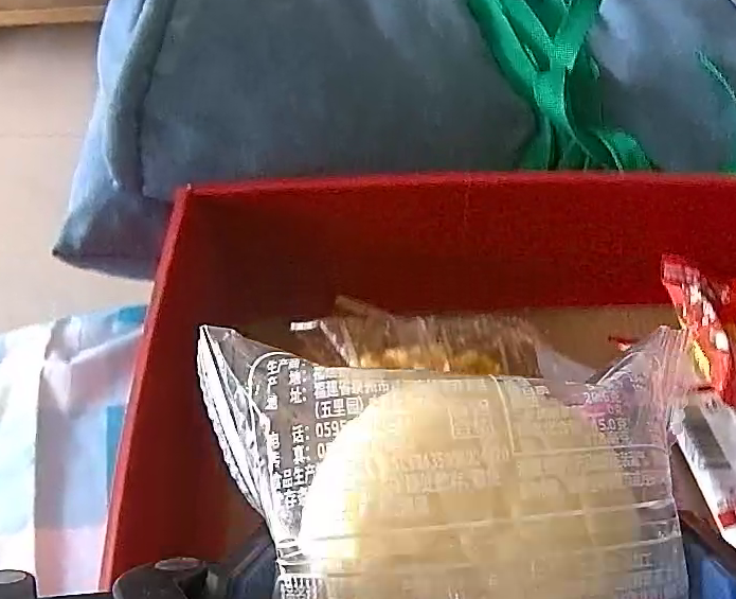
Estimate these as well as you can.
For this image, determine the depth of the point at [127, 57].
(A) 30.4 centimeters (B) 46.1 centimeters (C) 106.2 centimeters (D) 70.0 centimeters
(A)
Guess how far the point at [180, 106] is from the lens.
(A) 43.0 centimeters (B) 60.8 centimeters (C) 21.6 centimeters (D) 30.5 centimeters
(D)
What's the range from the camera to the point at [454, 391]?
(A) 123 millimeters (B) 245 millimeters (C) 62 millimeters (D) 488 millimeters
(A)
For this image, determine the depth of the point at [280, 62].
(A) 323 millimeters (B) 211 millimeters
(A)
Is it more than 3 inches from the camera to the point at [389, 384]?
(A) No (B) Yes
(B)
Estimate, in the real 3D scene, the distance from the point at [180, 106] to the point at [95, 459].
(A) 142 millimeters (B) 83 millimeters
(A)
